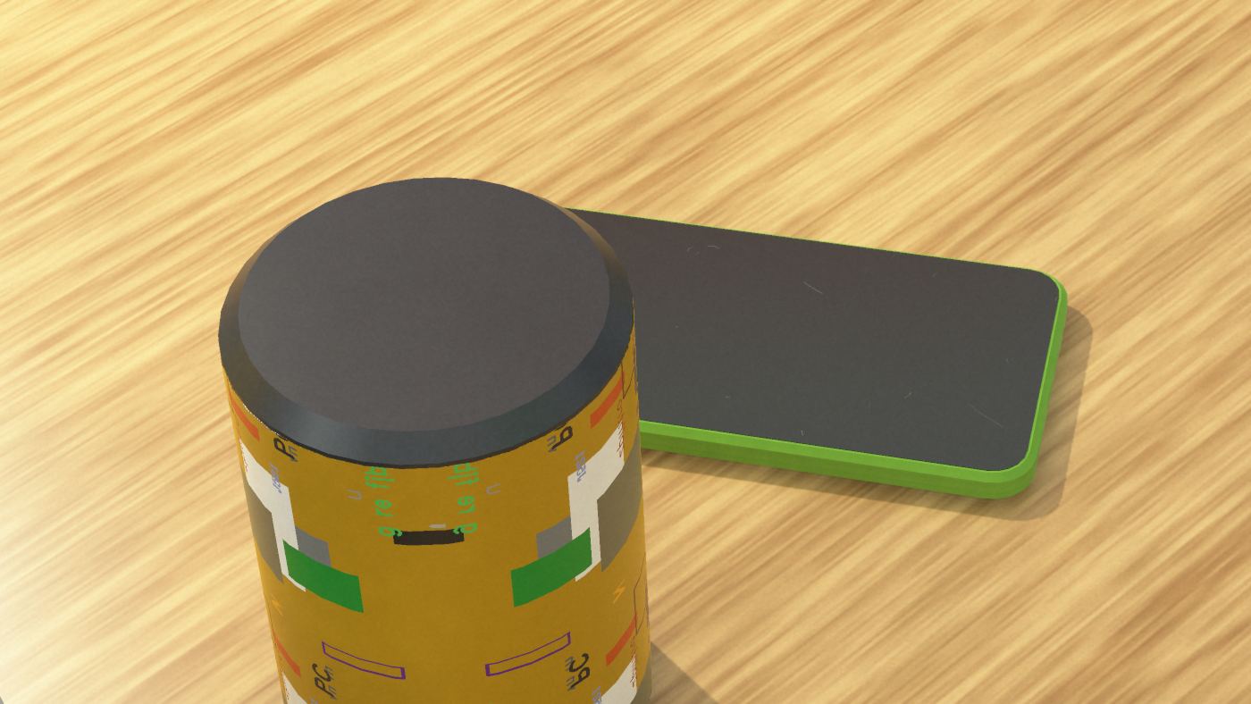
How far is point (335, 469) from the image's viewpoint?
51.4 centimetres

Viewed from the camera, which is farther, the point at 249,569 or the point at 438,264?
the point at 249,569

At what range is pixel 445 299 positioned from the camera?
1.749 ft

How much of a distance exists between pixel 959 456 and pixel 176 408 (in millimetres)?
174

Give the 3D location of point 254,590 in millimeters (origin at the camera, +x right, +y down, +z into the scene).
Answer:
(-78, 50, 633)

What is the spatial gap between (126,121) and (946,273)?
0.210 metres

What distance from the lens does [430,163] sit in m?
0.730

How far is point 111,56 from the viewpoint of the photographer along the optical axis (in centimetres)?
76.6

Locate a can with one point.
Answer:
(442, 450)

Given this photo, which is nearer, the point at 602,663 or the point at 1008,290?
the point at 602,663

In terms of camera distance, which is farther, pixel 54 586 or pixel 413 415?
pixel 54 586

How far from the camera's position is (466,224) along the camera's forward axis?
54.7 cm

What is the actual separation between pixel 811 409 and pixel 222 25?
0.691ft

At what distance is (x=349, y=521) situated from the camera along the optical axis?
1.716 feet

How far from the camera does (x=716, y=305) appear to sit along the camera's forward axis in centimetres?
67.8

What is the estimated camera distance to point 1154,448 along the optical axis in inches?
25.69

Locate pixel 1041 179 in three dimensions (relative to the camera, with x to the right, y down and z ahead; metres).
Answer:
(0.099, -0.041, 0.718)

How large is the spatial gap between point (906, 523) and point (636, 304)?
0.084m
